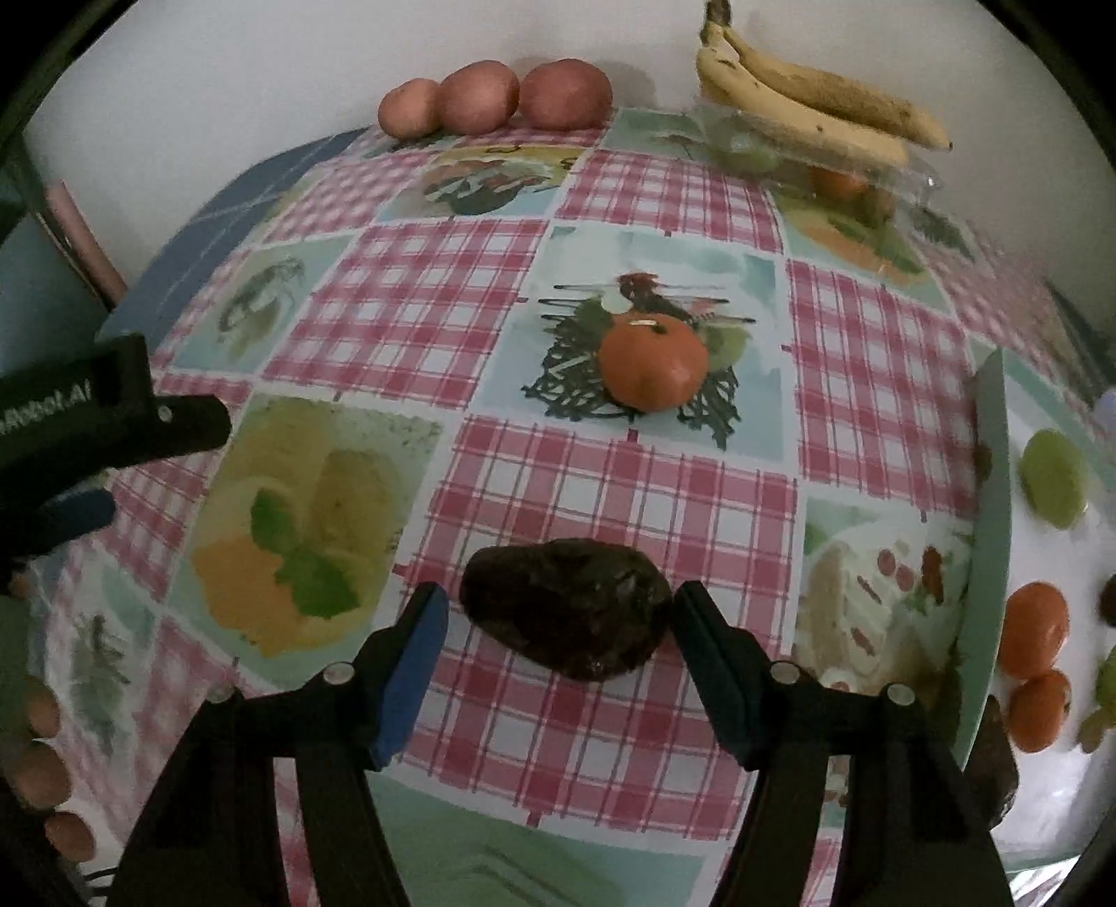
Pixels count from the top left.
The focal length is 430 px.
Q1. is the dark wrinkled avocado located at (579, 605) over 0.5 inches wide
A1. Yes

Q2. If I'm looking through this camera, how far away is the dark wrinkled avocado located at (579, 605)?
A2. 3.7 inches

